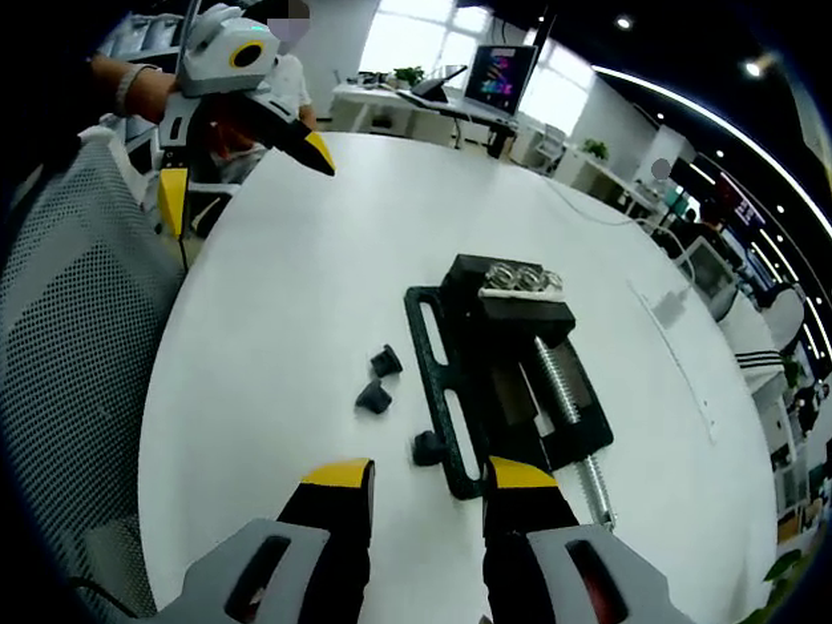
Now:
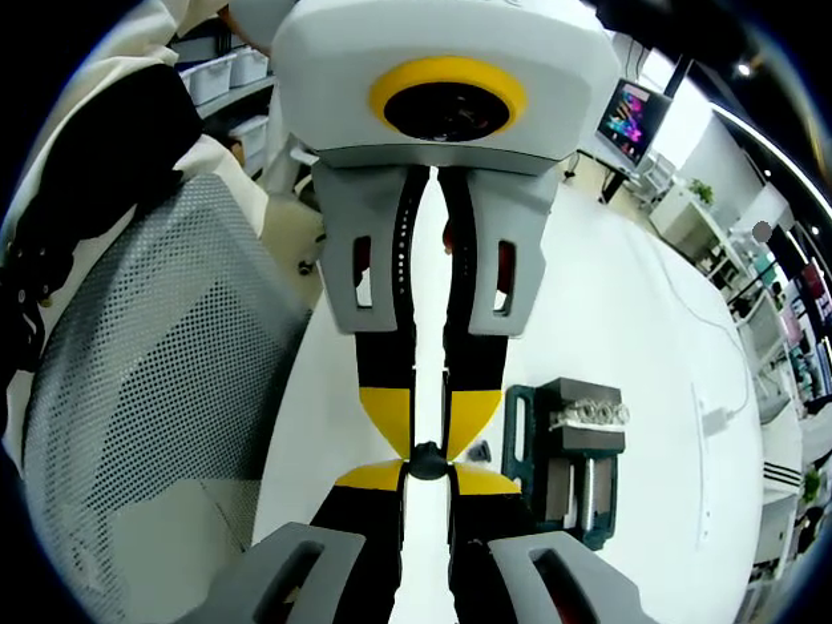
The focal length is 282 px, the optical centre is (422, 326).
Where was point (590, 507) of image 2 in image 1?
[564, 393]
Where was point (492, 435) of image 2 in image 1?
[394, 339]
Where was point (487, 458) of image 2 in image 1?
[395, 363]
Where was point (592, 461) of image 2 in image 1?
[539, 339]
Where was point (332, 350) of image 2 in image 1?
[204, 296]
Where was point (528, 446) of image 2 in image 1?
[449, 348]
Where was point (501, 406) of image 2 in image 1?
[402, 312]
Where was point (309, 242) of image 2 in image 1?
hidden
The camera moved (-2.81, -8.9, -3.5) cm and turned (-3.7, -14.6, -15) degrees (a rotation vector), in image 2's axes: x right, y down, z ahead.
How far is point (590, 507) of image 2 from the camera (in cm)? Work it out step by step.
Match in image 1: (564, 393)
Lens distortion: too large to triangulate
Depth ≈ 15.9 cm
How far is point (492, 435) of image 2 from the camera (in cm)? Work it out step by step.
Match in image 1: (394, 339)
Lens distortion: too large to triangulate
Depth ≈ 21.6 cm
